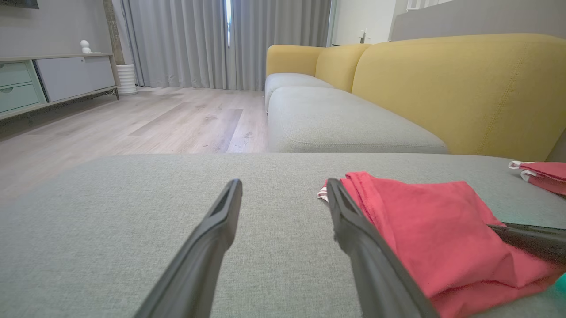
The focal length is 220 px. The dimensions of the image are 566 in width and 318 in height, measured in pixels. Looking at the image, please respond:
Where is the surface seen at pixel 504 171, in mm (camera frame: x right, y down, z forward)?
(443, 7, 411)

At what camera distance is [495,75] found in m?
0.580

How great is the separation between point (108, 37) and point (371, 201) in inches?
142.17

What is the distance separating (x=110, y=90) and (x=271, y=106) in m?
2.461

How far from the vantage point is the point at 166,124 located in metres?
1.729

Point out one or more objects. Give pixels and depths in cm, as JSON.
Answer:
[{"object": "garment", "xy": [434, 229], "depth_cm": 19.4}, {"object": "yellow-backed sofa", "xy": [442, 88], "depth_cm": 75.9}, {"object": "low cabinet", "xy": [66, 77], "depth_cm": 172.0}]

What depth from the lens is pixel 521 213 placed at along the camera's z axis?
279mm

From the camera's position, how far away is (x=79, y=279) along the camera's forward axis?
17.7 cm

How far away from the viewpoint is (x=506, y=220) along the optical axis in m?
0.264

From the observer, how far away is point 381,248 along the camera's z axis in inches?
2.62

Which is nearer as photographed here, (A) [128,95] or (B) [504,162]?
(B) [504,162]

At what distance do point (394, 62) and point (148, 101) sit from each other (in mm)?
2518

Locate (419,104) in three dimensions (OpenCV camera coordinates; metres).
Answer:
(0.563, -0.263, 0.872)

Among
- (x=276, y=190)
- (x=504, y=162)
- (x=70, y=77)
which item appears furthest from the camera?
(x=70, y=77)

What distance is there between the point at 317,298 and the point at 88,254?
0.218 metres

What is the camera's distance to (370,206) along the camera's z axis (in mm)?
205

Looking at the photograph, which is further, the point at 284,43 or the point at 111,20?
the point at 284,43

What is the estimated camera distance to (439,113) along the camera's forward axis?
0.767 metres
